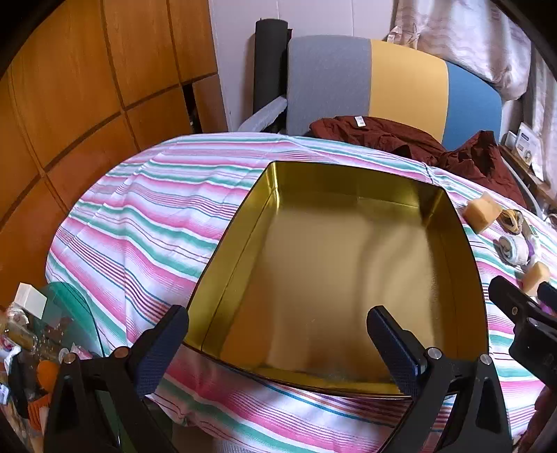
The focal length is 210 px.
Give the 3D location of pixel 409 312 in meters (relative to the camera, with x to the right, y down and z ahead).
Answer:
(0.144, 0.075, 0.192)

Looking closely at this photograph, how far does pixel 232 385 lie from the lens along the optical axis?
159 mm

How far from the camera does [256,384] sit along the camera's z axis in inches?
6.25

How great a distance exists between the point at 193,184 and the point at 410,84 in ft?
3.11

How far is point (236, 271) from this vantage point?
0.24m

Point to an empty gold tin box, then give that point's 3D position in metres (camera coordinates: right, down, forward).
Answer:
[331,278], at (0.060, 0.040, 0.229)

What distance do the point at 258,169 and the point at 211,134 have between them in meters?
0.28

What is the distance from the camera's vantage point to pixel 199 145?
49.5cm

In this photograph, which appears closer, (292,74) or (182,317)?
(182,317)

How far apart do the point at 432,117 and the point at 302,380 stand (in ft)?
3.49

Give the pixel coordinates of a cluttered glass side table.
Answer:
(41, 334)

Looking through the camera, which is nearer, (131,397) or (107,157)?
(131,397)

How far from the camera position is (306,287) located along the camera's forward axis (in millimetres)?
225

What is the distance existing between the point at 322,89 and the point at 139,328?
1.02 m

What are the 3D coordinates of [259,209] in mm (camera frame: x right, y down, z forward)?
(-24, -46, 295)

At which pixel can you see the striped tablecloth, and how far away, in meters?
[139,227], 0.294 meters

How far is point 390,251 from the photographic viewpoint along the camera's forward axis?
0.800ft

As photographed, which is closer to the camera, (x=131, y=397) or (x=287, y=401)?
(x=131, y=397)

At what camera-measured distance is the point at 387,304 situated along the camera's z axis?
7.93 inches

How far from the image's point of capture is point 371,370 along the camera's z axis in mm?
160
